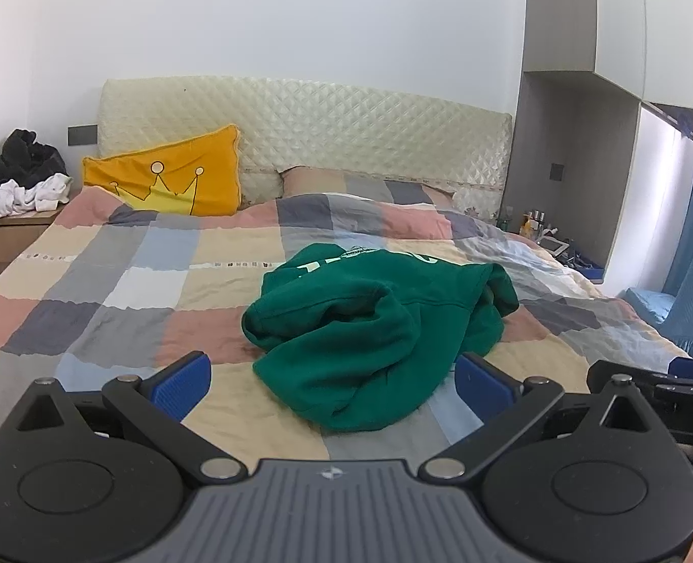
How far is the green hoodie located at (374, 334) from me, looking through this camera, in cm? around 61.2 centimeters
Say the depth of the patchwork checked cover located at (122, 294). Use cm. around 72.1 centimeters
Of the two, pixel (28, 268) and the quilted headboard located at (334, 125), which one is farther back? the quilted headboard located at (334, 125)
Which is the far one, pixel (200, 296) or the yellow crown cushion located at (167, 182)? the yellow crown cushion located at (167, 182)
